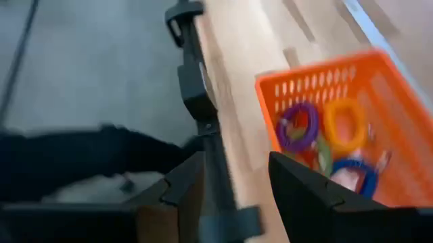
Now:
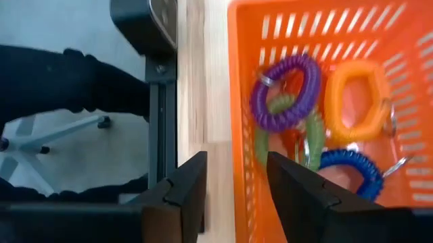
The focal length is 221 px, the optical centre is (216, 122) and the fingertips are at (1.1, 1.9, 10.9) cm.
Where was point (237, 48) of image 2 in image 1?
[266, 106]
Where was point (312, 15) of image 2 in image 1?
[303, 79]
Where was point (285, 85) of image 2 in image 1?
[296, 122]
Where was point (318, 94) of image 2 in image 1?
[319, 124]
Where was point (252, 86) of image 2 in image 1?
[275, 126]
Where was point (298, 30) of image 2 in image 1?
[297, 88]
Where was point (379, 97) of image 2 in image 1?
[360, 120]
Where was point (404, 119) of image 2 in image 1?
[378, 132]
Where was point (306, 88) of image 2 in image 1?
[311, 122]
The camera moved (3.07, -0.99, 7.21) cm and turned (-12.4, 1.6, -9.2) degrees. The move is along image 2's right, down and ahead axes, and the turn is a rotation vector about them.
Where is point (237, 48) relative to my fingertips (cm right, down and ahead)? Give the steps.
In image 1: (266, 106)
Lens distortion: small
Corrected for the turn = (266, 106) rotated by (12.4, -1.6, 9.2) degrees = (267, 65)
Disparity in x = 267 - 237 = 30 px
Pixels from centre = 267 - 216 = 51 px
Depth = (focal length * move right - pixels from centre * move ahead) / disparity = (221 * 3.07 - 51 * 7.21) / 30 = (678.47 - 367.71) / 30 = 310.76 / 30 = 10.4 cm
Right of the camera = (x - centre x) * depth / focal length = (237 - 216) * 10.4 / 221 = 1.0 cm
Down from the camera = (y - centre y) * depth / focal length = (48 - 122) * 10.4 / 221 = -3.5 cm
From the fingertips = (right, down, depth) - fingertips = (1.0, -3.5, 10.4) - (1.1, 1.9, 10.9) = (-0.1, -5.4, -0.5) cm
Between the fingers? no
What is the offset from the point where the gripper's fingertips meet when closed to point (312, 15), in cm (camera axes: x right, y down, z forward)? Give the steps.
In image 1: (303, 79)
Lens distortion: small
Corrected for the turn = (303, 79) rotated by (12.4, -1.6, 9.2) degrees = (311, 43)
Disparity in y = 43 - 15 = 28 px
Pixels from centre = 43 - 122 = -79 px
Depth = (focal length * move down - pixels from centre * move ahead) / disparity = (221 * (-0.99) - (-79) * 7.21) / 28 = (-218.79 - (-569.59)) / 28 = 350.8 / 28 = 12.5 cm
Right of the camera = (x - centre x) * depth / focal length = (312 - 216) * 12.5 / 221 = 5.4 cm
Down from the camera = (y - centre y) * depth / focal length = (15 - 122) * 12.5 / 221 = -6.1 cm
From the fingertips = (right, down, depth) - fingertips = (5.4, -6.1, 12.5) - (1.1, 1.9, 10.9) = (4.3, -8.0, 1.6) cm
Between the fingers? no
